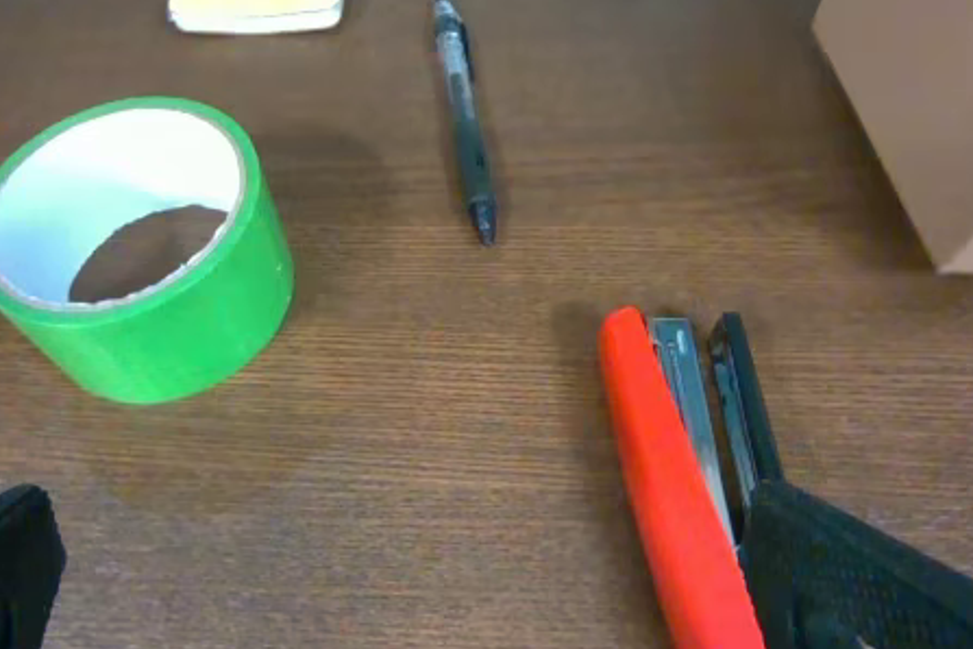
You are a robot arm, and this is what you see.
Input: Euclidean distance, fingertips → the dark pen at pixel (449, 31)? Round it.
Output: about 0.26 metres
Input: If the gripper moves 0.1 metres in the direction it points, is it still short of the green tape roll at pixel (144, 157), or not?
Output: yep
Input: pointing at the box at pixel (963, 5): required horizontal and vertical move
Round it.
Output: 0.16 metres to the right, 0.05 metres up
Input: How much approach distance remains between the fingertips and the box at pixel (963, 5)? Round it.
Output: about 0.14 metres
